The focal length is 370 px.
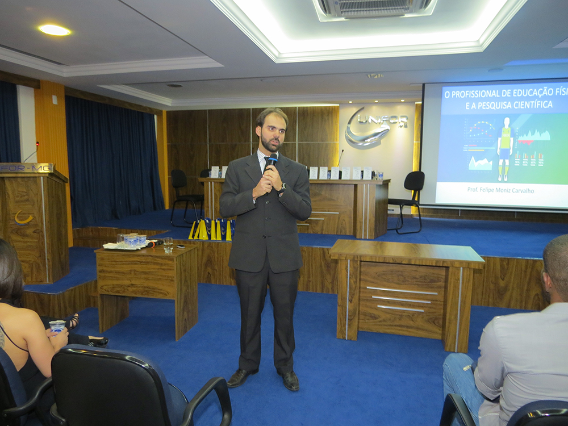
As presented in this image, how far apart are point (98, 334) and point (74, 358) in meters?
2.41

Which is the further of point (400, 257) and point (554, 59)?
point (554, 59)

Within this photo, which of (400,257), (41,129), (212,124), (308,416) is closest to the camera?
(308,416)

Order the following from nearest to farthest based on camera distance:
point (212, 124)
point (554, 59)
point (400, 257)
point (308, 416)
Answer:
1. point (308, 416)
2. point (400, 257)
3. point (554, 59)
4. point (212, 124)

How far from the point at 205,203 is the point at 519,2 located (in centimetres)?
449

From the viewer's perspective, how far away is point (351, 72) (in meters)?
5.51

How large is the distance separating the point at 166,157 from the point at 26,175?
592cm

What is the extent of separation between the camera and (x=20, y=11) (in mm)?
3486

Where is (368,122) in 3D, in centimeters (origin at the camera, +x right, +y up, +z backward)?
(179, 192, -792)

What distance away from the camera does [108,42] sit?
443cm

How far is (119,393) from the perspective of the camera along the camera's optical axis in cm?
104

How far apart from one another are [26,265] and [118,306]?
42.9 inches

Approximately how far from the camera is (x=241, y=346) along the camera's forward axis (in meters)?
2.34

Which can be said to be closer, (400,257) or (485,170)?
(400,257)

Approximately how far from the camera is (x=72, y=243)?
6.26 meters

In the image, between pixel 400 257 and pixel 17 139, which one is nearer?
pixel 400 257

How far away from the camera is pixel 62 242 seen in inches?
154

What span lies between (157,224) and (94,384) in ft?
18.9

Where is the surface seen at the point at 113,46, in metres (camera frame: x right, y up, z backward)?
(-2.07, 2.02, -4.54)

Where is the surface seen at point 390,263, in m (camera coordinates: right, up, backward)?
(0.85, -0.40, -2.97)

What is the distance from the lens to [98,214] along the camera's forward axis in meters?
7.20

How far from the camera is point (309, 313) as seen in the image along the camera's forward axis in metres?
3.66

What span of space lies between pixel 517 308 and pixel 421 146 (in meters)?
3.11
